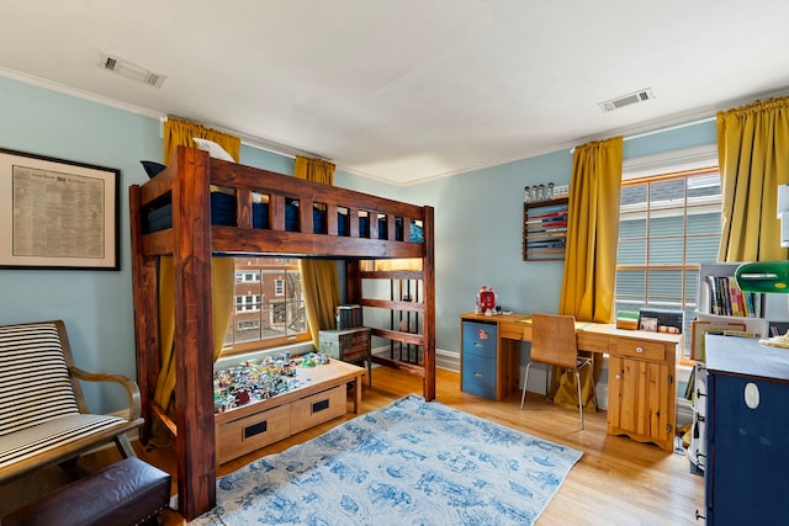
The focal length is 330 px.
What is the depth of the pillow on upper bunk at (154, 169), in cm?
198.8
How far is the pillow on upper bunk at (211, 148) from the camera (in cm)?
197.1
